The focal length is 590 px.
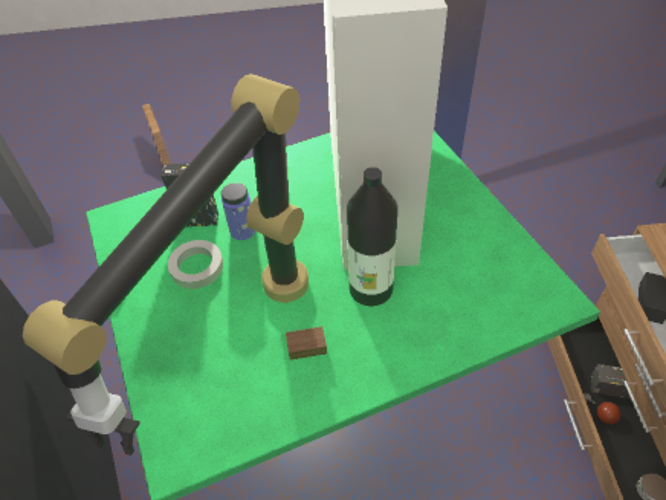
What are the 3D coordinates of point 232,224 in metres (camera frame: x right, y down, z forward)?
(-0.214, -0.056, 1.249)

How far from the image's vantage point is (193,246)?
1.25 meters

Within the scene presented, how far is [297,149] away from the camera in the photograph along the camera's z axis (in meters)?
1.49

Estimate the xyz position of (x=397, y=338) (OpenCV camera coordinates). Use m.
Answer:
(0.122, 0.167, 1.116)

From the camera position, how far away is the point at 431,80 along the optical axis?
89.4 centimetres

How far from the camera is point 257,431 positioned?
1.00 m

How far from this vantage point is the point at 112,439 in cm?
194.7

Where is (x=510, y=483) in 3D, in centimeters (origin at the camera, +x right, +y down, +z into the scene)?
(54.1, 71.2, 181.8)

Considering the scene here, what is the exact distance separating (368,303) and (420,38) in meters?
0.52

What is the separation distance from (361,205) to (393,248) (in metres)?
0.12

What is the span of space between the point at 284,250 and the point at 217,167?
29.2 cm

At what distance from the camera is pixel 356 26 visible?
2.690 feet

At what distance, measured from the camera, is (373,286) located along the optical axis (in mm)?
1117

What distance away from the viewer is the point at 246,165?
1455 mm

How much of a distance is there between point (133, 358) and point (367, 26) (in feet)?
2.40

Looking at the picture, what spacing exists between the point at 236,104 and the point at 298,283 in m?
0.41

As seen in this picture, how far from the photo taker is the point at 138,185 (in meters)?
2.77
